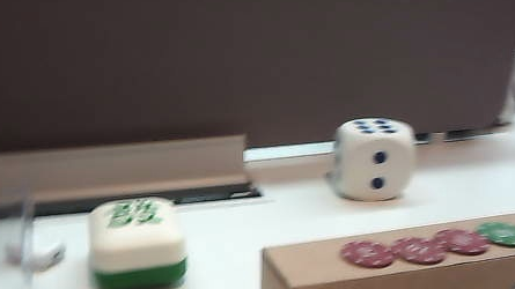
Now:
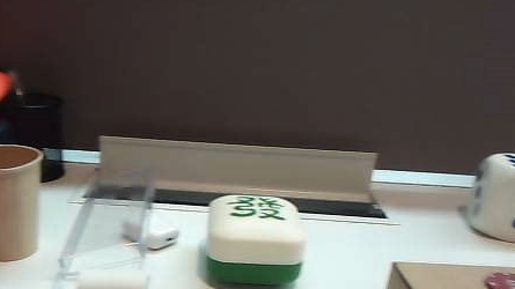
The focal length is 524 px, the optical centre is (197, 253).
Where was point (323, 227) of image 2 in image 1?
[205, 215]
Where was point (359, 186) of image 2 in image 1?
[234, 168]
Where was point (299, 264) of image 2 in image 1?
[183, 260]
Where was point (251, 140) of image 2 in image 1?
[125, 139]
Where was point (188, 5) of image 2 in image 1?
[33, 12]
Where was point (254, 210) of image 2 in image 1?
[132, 217]
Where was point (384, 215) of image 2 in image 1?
[260, 193]
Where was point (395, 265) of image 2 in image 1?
[263, 251]
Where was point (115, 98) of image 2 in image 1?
out of view
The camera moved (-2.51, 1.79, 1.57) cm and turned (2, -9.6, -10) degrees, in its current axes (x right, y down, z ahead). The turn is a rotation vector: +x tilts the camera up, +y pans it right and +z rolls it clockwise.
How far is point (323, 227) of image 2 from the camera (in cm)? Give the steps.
In image 1: (205, 215)
Lens distortion: small
With the camera's turn undone = (205, 215) rotated by (-2, 9.6, 10) degrees = (298, 243)
Shift in x = 298 − 323 = -25 px
Pixels from centre = 298 − 197 = 101 px
Depth = (focal length × move right − pixels from centre × move ahead) / shift = (524 × (-2.51) − 101 × 1.57) / (-25) = (-1315.24 − 158.57) / (-25) = -1473.81 / (-25) = 59.0 cm
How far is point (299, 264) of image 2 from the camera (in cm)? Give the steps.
In image 1: (183, 260)
Lens distortion: small
With the camera's turn undone = (183, 260) rotated by (-2, 9.6, 10) degrees = (268, 284)
Shift in x = 268 − 299 = -31 px
Pixels from centre = 268 − 197 = 71 px
Depth = (focal length × move right − pixels from centre × move ahead) / shift = (524 × (-2.51) − 71 × 1.57) / (-31) = (-1315.24 − 111.47) / (-31) = -1426.71 / (-31) = 46.0 cm
